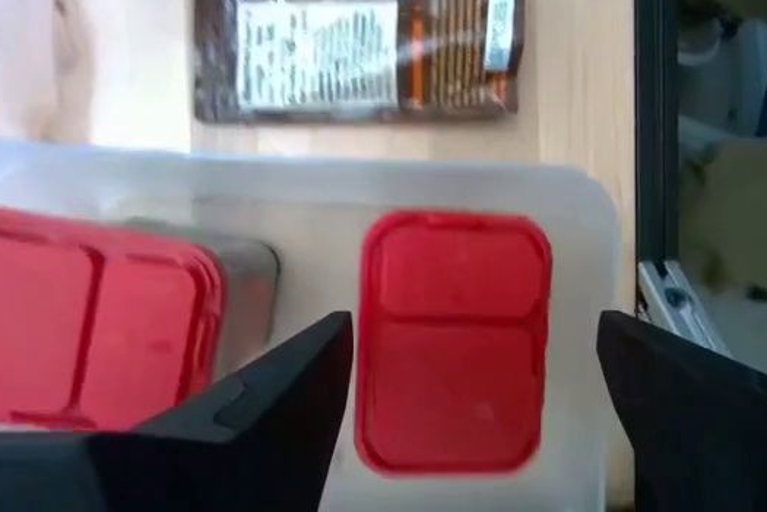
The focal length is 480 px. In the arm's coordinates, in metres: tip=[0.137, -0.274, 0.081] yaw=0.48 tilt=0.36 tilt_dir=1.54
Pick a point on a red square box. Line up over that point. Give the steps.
Red square box: pixel (453, 337)
Going straight down, the gripper lands at: (467, 333)
Error right in the image ≈ -0.003 m
Error up in the image ≈ -0.001 m
Image right, in the arm's axes = (cos(yaw), sin(yaw)) = (cos(0.48), sin(0.48)) = (0.887, 0.462)
Image up, in the arm's axes = (-sin(yaw), cos(yaw)) = (-0.462, 0.887)
Move = error right · image right + error up · image up = -0.003 · (0.887, 0.462) + (-0.001) · (-0.462, 0.887) = (-0.002, -0.002) m
Goal = tip + move = (0.137, -0.274) + (-0.002, -0.002) = (0.135, -0.276) m
Distance to move = √((-0.002)² + (-0.002)²) = 0.003 m
Lined up already (within 0.02 m)? 0.003 < 0.02, so yes
